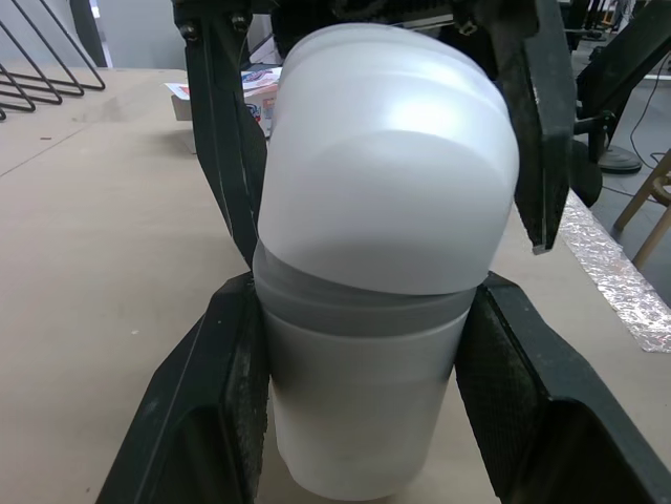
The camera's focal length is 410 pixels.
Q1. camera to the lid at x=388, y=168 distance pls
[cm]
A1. 6.0 centimeters

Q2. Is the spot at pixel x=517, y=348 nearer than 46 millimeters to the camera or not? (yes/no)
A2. No

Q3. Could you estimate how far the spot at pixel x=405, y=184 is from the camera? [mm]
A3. 60 millimeters

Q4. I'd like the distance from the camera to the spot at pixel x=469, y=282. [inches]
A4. 2.7 inches

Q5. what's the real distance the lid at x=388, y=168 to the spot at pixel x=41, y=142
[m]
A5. 0.372 meters

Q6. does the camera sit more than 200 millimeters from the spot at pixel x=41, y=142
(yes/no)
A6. Yes

